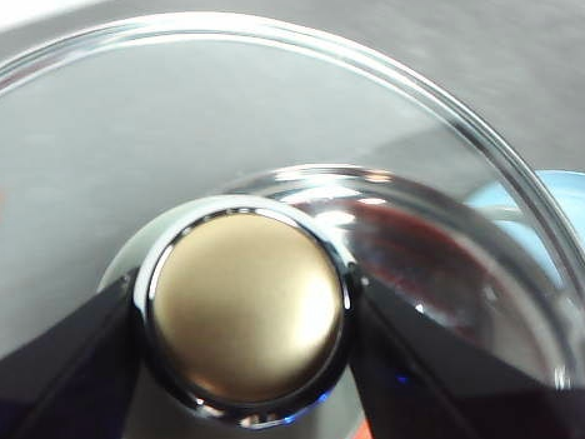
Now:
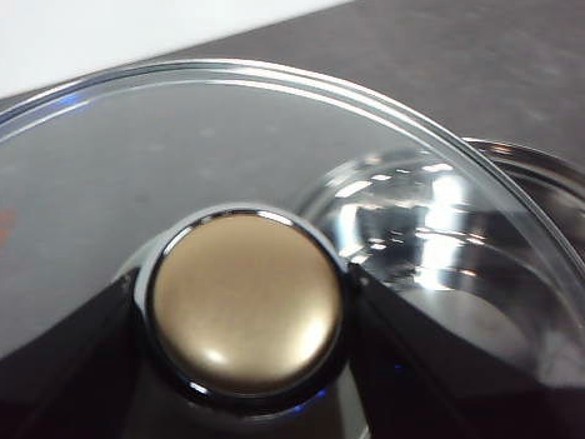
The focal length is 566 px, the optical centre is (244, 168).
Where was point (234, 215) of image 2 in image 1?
moved
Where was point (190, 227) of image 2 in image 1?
moved
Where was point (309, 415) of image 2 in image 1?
moved
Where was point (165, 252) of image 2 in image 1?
moved
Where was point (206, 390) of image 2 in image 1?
moved
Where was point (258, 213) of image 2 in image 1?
moved
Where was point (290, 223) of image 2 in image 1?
moved
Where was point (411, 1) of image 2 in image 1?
out of view
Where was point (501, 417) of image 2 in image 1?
on the gripper
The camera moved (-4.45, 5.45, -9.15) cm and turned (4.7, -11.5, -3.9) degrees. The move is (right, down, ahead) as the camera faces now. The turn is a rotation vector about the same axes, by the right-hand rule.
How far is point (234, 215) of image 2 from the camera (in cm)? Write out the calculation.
Match in image 1: it moved, so can't triangulate
Depth ≈ 11.8 cm
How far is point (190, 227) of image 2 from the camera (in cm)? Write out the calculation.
Match in image 1: it moved, so can't triangulate
Depth ≈ 11.7 cm
